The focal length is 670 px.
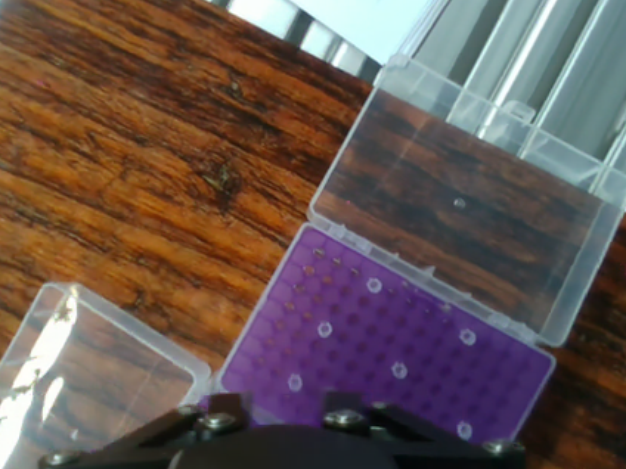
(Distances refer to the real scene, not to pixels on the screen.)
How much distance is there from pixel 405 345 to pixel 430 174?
0.290 feet

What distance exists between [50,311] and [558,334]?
23.8 centimetres

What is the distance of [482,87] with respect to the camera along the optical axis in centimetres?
32.6

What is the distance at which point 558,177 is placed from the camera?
1.062 ft

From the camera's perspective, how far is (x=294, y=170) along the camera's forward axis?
32.5cm

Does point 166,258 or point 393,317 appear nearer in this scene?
point 393,317

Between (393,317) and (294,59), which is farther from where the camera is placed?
(294,59)

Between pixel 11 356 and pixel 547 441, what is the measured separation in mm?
262

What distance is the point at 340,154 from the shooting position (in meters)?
0.322

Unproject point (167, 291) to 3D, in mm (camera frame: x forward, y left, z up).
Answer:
(328, 72, -28)

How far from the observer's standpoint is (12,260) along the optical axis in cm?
32.5

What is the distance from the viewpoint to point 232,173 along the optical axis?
0.325m

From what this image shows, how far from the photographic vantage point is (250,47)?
322 mm

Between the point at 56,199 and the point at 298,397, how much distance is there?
152 millimetres

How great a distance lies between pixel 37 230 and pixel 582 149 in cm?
26.9

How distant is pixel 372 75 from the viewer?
0.325 meters

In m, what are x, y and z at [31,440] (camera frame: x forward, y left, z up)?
(0.329, 0.138, -0.101)

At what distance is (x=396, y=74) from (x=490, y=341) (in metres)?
0.132

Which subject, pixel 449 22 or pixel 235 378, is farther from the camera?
pixel 449 22

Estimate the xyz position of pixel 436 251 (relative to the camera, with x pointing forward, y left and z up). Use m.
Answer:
(0.327, -0.060, -0.008)

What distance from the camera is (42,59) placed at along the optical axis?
1.051 feet
